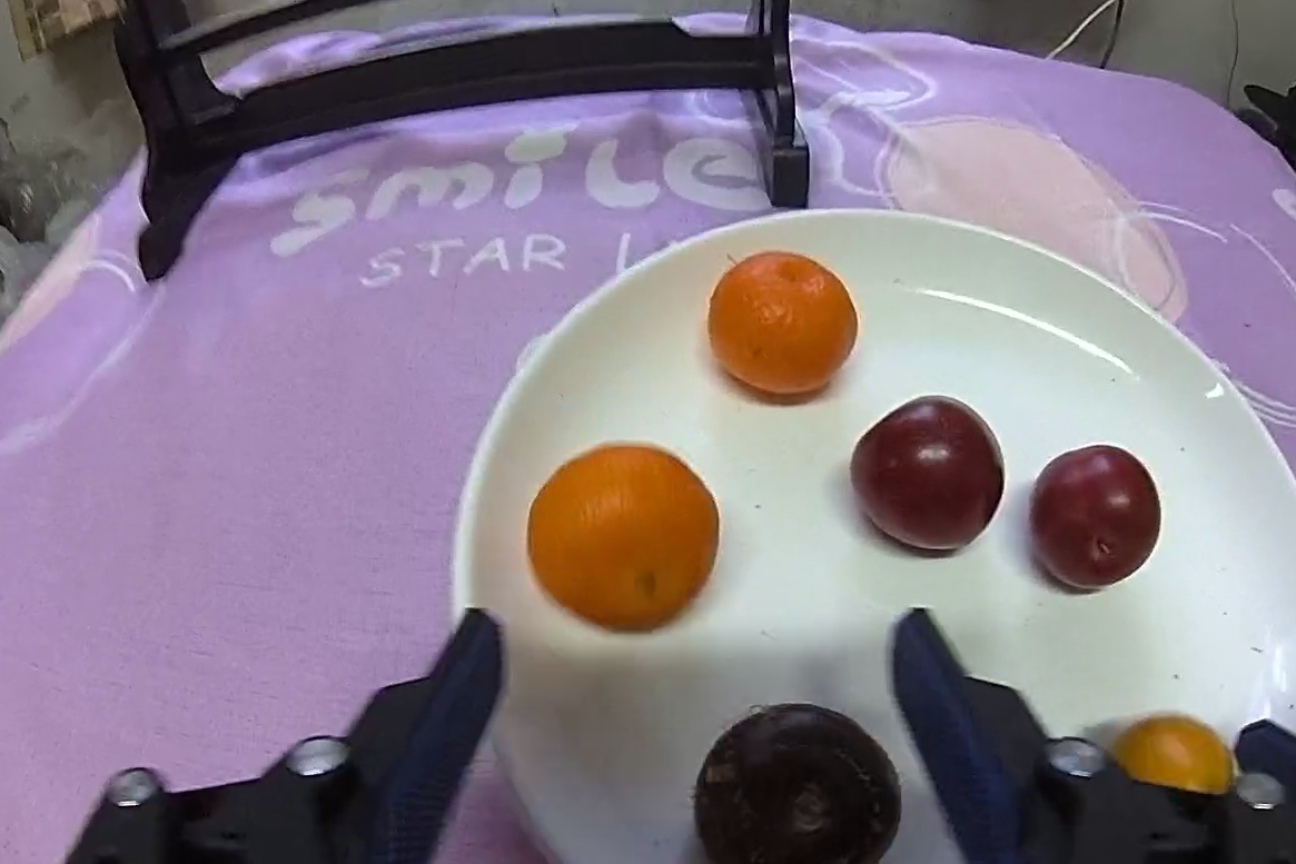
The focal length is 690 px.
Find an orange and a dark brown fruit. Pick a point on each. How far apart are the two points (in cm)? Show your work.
Orange: pixel (622, 527), depth ~ 15.5 cm
Dark brown fruit: pixel (794, 794), depth ~ 12.4 cm
Gap in the image plane ~ 6.3 cm
Depth gap = 15.5 - 12.4 = 3.1 cm
Total distance = sqrt(gap in the image plane**2 + depth gap**2) = sqrt(6.3**2 + 3.1**2) = 7.0 cm
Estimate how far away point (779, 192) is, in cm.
29.2
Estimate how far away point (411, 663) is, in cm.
16.8
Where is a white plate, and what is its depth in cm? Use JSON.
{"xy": [1220, 628], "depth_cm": 16.2}
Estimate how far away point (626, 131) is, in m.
0.324
